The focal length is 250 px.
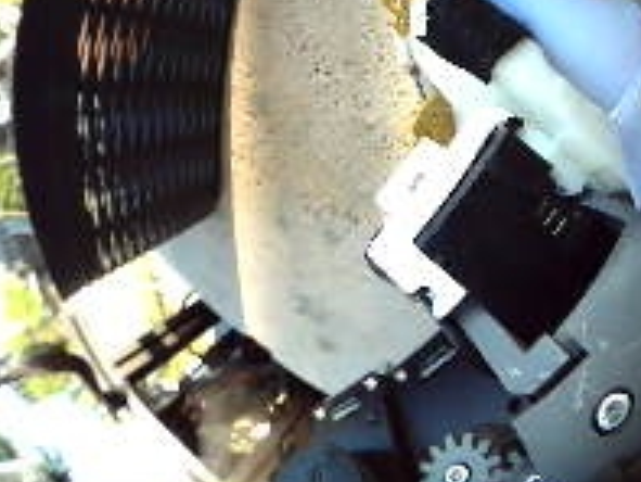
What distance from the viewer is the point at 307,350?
0.258 metres

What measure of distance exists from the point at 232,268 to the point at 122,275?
297.9 centimetres

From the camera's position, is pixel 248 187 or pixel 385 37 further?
pixel 248 187

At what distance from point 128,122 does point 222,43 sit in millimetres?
90

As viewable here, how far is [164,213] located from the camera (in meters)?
0.154

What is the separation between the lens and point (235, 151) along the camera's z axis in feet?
0.581

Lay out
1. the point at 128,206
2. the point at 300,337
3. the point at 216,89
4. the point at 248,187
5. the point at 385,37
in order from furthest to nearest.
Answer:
the point at 300,337, the point at 248,187, the point at 216,89, the point at 128,206, the point at 385,37

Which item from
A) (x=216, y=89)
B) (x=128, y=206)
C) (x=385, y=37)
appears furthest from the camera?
(x=216, y=89)

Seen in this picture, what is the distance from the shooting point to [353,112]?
0.411 feet

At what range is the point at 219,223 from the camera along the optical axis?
22.9cm

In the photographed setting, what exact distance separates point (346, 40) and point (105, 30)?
0.130 metres

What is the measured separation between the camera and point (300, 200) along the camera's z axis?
17.0 centimetres

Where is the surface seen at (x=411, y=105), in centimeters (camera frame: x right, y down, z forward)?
(4.8, -6.7, 11.1)

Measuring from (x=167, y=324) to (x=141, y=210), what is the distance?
32.5 cm

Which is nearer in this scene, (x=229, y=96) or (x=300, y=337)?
(x=229, y=96)

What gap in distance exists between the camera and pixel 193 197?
0.174 m

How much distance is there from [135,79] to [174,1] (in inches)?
2.10

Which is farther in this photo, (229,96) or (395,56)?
(229,96)

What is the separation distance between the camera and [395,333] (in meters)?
0.188

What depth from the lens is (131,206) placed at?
0.416 ft

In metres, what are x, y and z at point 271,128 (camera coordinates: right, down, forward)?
(-0.033, -0.075, 0.153)

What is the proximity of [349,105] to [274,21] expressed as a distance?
7.9 cm

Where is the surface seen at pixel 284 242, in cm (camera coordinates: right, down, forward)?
(-2.8, 0.2, 19.6)
